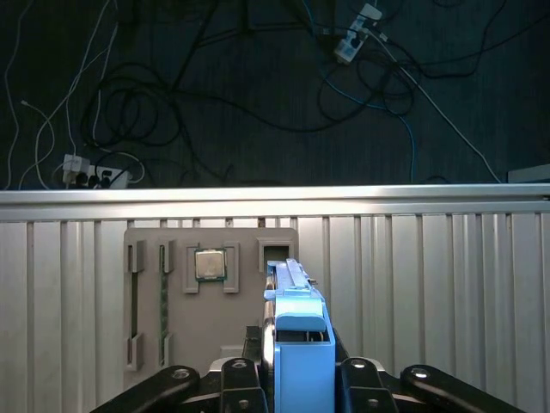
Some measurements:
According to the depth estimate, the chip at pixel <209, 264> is 39.4cm from the camera.
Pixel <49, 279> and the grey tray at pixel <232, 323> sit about 22.6cm from each other.
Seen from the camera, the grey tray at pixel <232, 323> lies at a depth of 40.4cm.
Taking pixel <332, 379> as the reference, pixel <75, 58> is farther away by 113.9cm.
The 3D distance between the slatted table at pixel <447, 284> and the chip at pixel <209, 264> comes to 29.7cm.
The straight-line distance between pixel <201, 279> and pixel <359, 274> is 19.3cm.
